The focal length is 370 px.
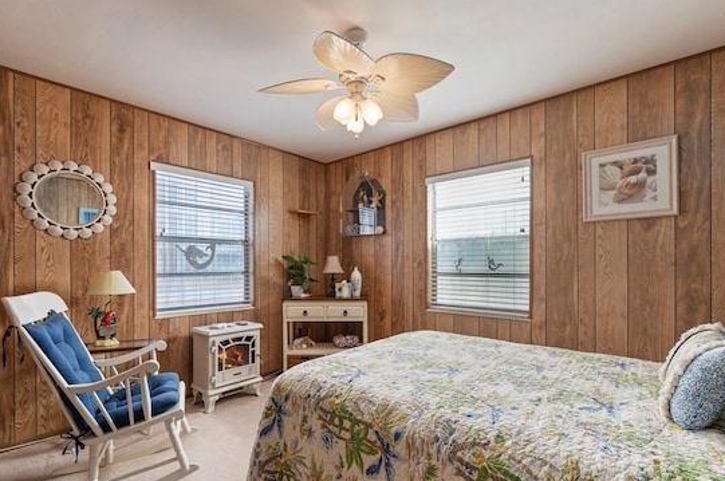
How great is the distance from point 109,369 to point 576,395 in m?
3.15

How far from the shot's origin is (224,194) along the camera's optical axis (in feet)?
12.4

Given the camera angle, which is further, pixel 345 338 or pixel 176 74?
pixel 345 338

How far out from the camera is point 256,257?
3968mm

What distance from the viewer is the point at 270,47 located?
2260mm

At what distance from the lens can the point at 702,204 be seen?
236 centimetres

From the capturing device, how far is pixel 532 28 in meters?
2.13

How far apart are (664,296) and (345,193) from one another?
9.66 ft

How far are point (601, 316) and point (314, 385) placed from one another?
2.22 m

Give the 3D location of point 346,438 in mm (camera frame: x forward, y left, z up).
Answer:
(1426, 65, -783)

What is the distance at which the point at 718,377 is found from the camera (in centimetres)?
116

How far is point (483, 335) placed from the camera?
3293 mm

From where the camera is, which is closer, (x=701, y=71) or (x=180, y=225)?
(x=701, y=71)

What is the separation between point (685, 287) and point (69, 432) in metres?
4.38

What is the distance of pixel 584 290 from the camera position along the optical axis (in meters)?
2.78

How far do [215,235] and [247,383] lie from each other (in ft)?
4.84

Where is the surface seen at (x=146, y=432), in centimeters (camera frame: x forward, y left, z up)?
(259, 156, -139)

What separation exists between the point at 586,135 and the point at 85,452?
13.6 ft

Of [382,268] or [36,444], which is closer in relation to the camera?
[36,444]

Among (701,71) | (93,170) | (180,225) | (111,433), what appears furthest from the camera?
(180,225)

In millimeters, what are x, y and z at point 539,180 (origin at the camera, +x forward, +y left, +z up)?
(3040, -1416, 478)

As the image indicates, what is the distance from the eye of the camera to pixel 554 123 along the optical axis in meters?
2.97

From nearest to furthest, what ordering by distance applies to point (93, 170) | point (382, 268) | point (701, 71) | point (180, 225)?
point (701, 71) < point (93, 170) < point (180, 225) < point (382, 268)
